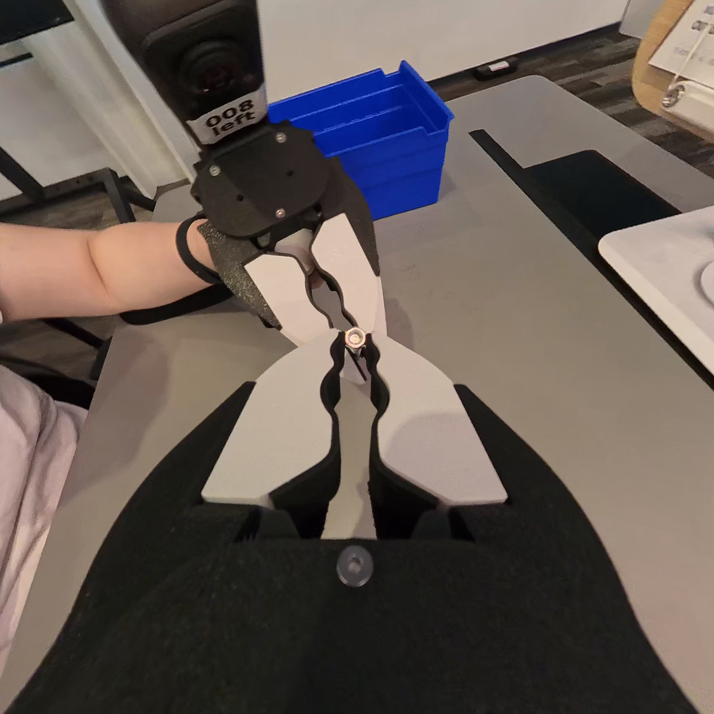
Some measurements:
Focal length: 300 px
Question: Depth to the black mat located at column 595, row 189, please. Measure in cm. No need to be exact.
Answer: 37 centimeters.

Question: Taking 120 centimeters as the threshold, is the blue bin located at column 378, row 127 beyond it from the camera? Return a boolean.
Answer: False

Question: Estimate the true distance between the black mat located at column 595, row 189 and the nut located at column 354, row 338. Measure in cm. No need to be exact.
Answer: 42 centimeters.

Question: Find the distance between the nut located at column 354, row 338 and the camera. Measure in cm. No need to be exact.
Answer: 14 centimeters.

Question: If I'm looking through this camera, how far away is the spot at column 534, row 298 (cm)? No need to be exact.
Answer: 31 centimeters.

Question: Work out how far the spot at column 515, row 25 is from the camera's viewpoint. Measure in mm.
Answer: 2134 millimeters.

